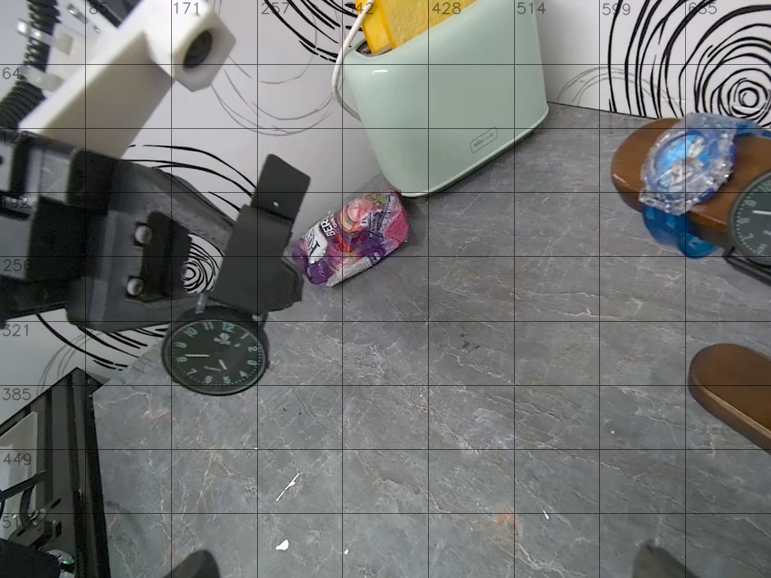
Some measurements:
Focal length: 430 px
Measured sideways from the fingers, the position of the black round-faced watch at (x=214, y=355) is 9.1cm to the left.
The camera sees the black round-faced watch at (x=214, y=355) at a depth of 17.8cm.
